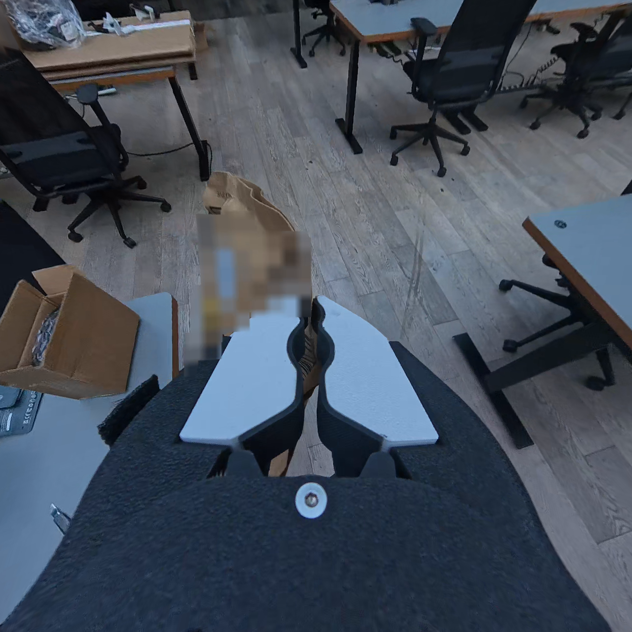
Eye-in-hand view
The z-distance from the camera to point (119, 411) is eighteen centimetres.
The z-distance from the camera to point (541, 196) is one hundred ninety-nine centimetres.
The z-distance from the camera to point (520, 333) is one hundred forty-five centimetres.
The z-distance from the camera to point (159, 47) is one hundred forty-six centimetres.
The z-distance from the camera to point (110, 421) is eighteen centimetres.
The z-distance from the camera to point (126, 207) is two hundred two centimetres.
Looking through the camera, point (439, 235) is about one hundred eighty-two centimetres away.
